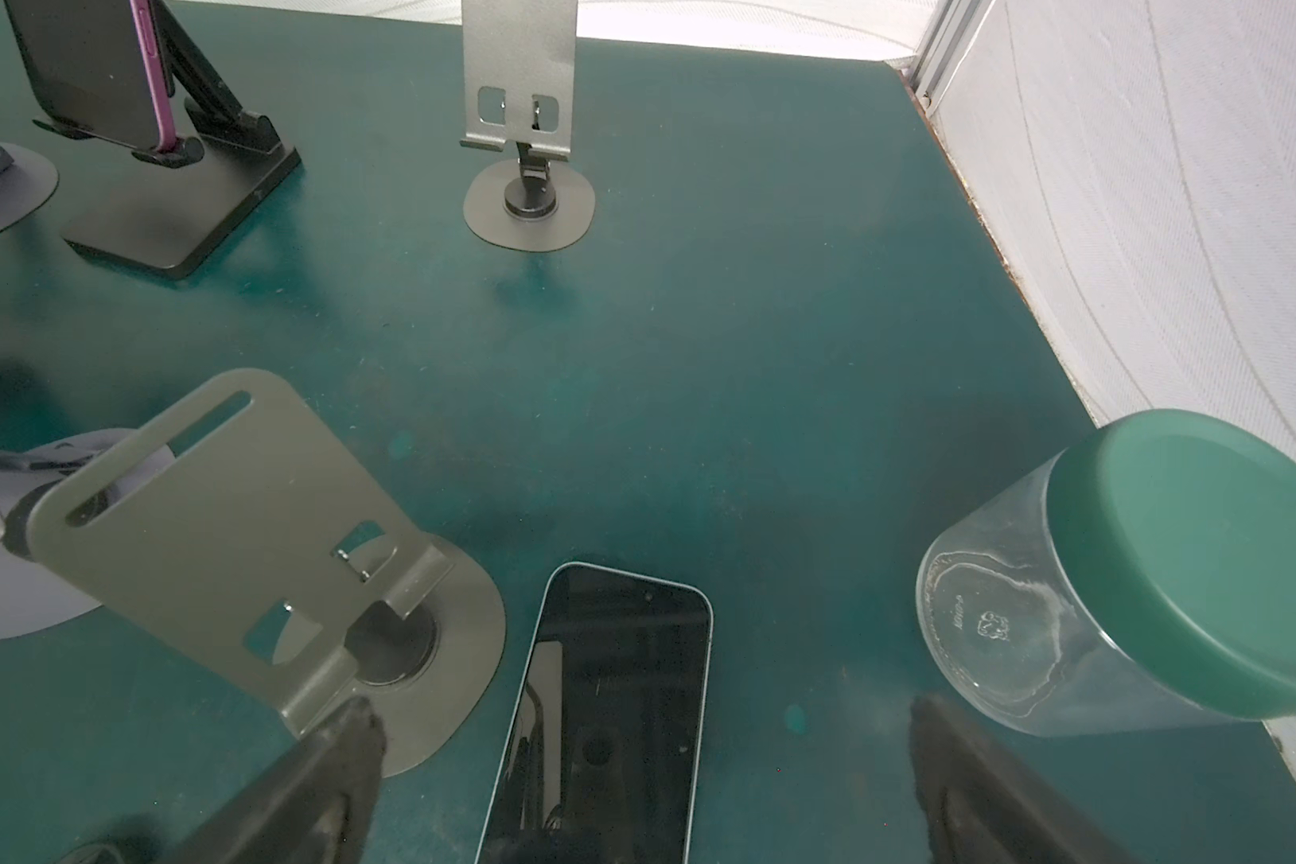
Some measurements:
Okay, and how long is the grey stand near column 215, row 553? 5.6 inches
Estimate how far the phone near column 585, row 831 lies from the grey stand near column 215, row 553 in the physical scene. 5.8 inches
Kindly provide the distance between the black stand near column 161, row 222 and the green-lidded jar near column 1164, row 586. 18.4 inches
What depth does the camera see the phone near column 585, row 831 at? 7.5 inches
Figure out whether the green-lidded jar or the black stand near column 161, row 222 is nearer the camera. the green-lidded jar
